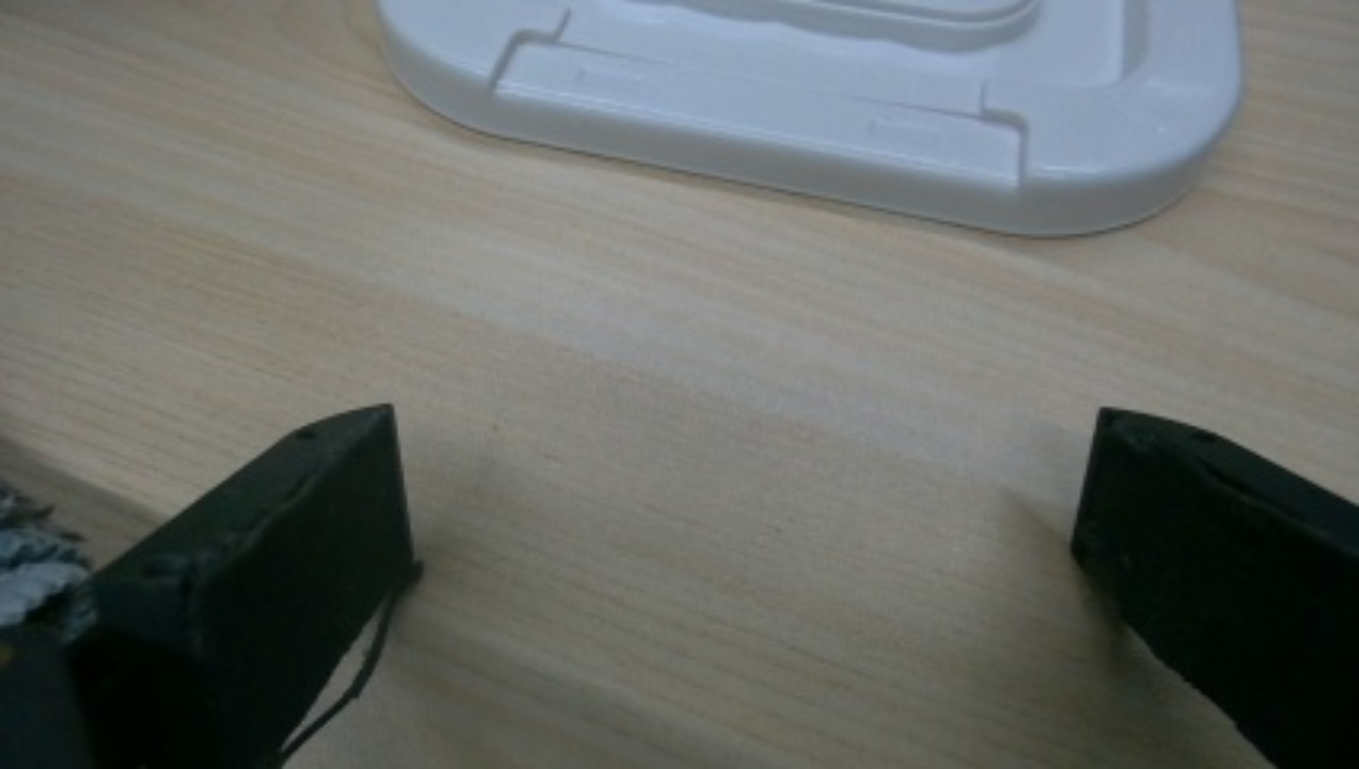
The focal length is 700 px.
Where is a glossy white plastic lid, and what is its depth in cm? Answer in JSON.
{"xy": [1011, 116], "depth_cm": 12.1}
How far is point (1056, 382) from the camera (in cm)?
10.9
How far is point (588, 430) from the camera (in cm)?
10.6
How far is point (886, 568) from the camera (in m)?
0.10
